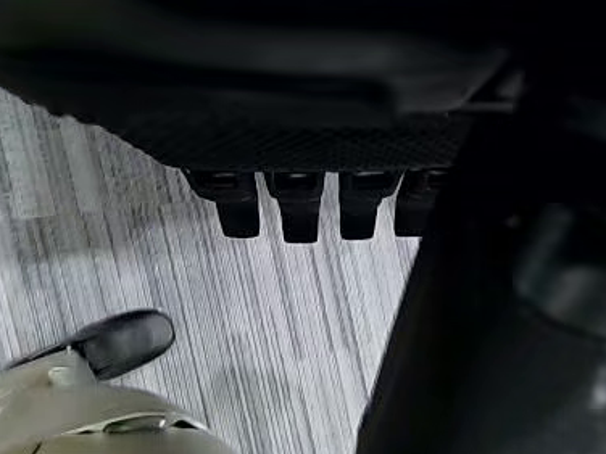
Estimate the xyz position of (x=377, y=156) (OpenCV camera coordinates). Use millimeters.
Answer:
(13, -11, 84)

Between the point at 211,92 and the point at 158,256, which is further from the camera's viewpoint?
the point at 158,256

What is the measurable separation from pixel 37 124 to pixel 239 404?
1.352ft

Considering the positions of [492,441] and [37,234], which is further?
[37,234]

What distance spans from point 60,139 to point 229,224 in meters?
0.542

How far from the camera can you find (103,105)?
0.075 meters

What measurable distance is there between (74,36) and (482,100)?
1.90 inches

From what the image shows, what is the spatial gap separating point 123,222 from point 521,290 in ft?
2.012

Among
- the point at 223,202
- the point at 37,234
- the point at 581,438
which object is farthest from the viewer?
the point at 37,234

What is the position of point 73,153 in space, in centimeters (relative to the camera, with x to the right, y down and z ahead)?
(-27.1, -8.3, 61.9)

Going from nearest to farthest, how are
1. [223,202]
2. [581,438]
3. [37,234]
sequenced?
[581,438] < [223,202] < [37,234]

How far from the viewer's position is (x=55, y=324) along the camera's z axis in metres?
0.575

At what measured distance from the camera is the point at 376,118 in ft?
0.232

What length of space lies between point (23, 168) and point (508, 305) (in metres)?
0.647

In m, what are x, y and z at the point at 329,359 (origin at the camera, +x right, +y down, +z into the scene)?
(0.038, 0.187, 0.666)

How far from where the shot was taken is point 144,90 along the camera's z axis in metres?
0.070

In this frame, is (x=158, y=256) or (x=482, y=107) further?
(x=158, y=256)

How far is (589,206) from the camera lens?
0.053 meters

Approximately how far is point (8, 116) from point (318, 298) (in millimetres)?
427

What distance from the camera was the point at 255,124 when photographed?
0.078 metres

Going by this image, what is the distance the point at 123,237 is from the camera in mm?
616

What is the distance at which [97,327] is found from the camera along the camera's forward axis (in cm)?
58.5

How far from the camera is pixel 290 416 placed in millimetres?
632
